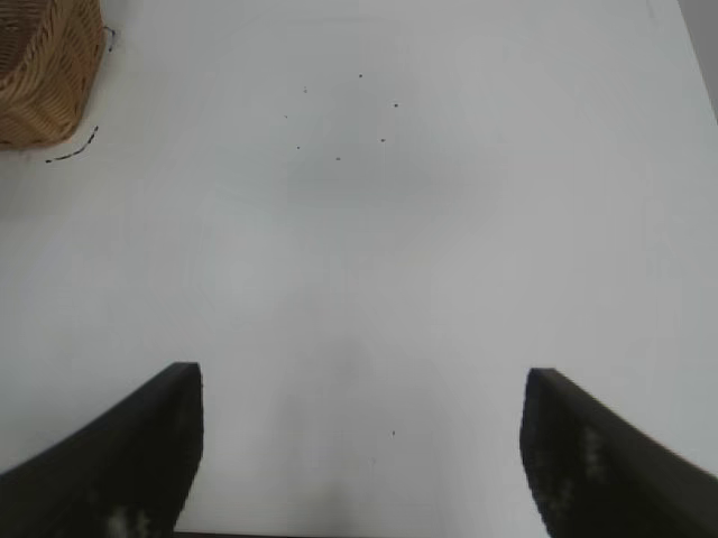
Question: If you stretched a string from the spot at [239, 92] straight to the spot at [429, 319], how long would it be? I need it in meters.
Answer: 0.253 m

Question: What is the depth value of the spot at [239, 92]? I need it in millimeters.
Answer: 480 mm

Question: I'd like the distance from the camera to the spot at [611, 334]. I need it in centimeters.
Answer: 36.7 cm

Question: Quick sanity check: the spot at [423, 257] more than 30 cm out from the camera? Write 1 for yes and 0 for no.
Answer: 1

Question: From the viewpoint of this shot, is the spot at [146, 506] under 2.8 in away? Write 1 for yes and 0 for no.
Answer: 0

